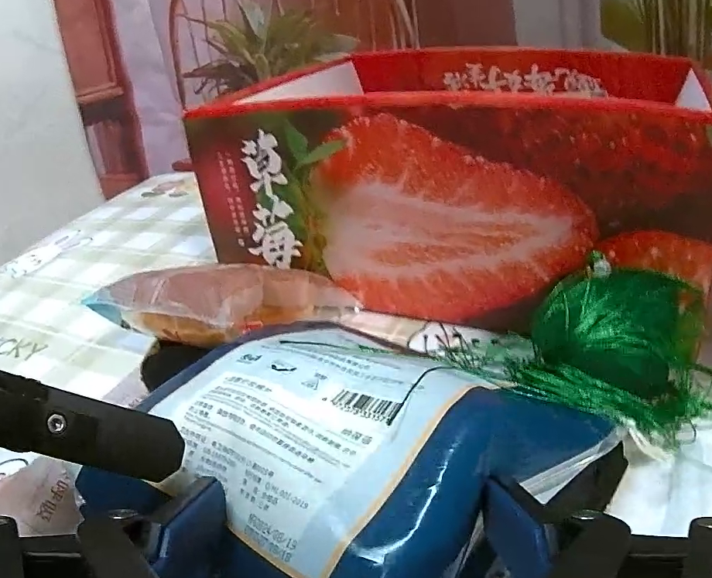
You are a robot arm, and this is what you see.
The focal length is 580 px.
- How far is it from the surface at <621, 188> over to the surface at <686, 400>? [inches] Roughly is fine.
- I get 4 in.
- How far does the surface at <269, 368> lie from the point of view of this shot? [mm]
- About 172 mm.
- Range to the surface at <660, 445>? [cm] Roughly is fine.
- About 21 cm from the camera.
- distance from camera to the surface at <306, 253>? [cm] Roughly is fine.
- That's 34 cm.
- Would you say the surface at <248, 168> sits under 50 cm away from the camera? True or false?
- true
